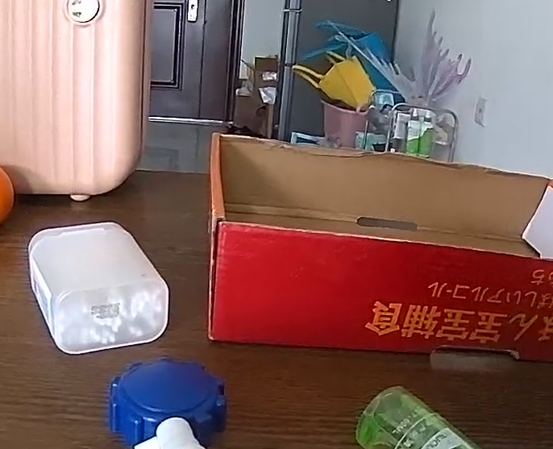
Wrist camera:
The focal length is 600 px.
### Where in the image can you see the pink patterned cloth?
This image doesn't seem to have a pink patterned cloth in it.

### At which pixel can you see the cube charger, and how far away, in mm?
No cube charger in view, so I can't say.

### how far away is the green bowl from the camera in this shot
I can't see the green bowl here.

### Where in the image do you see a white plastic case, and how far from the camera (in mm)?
(98, 286), 299 mm

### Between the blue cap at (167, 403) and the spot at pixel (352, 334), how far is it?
It comes to 125 mm.

